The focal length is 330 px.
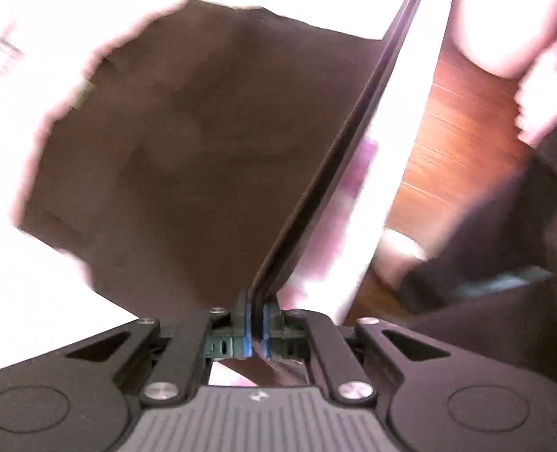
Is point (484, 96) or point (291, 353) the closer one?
point (291, 353)

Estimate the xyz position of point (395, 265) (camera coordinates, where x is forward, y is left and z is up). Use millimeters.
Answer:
(779, -289, -97)

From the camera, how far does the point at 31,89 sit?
19.64 inches

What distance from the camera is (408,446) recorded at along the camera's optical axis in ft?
0.15

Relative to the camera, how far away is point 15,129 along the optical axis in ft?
1.54

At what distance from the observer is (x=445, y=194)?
907mm

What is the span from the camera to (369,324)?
0.10 m

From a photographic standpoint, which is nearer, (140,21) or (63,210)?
(63,210)

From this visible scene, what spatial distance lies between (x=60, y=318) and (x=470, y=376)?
0.43 m

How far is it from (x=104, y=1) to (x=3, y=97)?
0.32m

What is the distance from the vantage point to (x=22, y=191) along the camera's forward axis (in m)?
0.42

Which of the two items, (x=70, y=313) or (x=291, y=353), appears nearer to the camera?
(x=291, y=353)

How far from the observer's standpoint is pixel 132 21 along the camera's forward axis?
0.52 meters

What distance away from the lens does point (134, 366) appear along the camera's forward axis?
0.241 feet

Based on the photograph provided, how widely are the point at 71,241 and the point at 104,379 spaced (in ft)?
1.27

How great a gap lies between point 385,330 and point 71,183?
444mm

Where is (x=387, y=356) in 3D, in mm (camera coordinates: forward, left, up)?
(75, -27, -33)

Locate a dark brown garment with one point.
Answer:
[199, 146]
